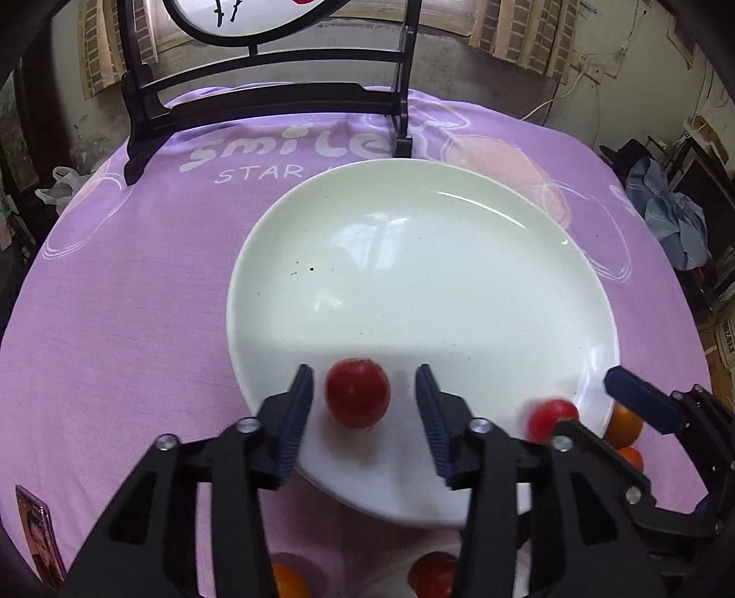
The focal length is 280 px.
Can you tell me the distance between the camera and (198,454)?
0.068 meters

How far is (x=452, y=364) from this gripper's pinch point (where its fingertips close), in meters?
0.057

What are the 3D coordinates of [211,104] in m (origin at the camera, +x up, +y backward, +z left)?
(0.250, -0.252, 0.191)

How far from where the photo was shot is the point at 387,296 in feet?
0.578

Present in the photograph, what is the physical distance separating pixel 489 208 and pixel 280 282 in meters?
0.180

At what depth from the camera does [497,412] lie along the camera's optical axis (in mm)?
140

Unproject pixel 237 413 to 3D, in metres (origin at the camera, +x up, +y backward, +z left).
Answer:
(-0.061, -0.136, 0.069)

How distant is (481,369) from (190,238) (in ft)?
0.756

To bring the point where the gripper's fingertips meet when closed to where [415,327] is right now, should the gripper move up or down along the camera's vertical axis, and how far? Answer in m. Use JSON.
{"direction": "up", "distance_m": 0.020}

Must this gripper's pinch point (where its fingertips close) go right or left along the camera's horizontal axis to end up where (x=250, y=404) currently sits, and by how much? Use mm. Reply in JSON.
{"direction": "left", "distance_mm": 47}

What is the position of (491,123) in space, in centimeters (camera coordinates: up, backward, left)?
(26.9, -32.9, -19.3)

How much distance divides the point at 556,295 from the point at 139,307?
1.036ft

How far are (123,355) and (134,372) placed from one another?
18 mm

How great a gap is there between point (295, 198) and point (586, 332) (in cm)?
23.1

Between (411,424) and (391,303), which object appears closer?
(411,424)

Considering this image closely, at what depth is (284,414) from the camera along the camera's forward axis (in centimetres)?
8.5

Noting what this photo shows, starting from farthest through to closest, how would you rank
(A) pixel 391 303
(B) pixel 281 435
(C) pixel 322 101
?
(C) pixel 322 101
(A) pixel 391 303
(B) pixel 281 435

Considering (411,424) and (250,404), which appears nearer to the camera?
(250,404)

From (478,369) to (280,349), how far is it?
0.114 meters

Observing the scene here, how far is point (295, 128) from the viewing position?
287 millimetres

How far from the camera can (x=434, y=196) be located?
0.719ft

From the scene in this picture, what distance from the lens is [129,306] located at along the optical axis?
0.159 meters

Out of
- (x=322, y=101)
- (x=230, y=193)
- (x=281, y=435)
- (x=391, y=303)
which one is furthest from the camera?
(x=322, y=101)

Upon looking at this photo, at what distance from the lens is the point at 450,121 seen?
321 millimetres

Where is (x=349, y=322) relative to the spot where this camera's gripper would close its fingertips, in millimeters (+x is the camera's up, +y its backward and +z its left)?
(23, -34, 8)

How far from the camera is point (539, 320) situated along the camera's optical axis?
0.173m

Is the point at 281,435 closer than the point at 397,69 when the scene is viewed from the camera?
Yes
